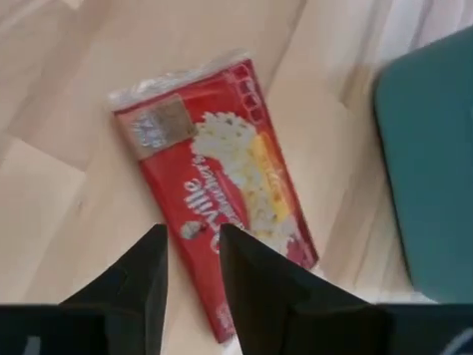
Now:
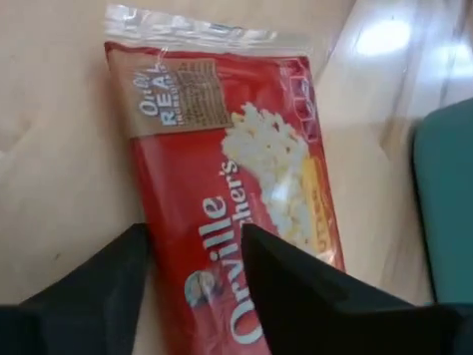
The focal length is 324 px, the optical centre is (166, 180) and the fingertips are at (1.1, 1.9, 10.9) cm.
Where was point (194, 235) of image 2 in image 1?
[183, 203]
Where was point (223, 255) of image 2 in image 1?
[202, 210]
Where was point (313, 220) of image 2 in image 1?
[264, 174]
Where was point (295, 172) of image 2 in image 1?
[246, 148]
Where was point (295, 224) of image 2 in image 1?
[250, 180]
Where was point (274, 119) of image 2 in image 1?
[227, 116]
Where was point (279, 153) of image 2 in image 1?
[233, 139]
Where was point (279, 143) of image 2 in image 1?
[232, 132]
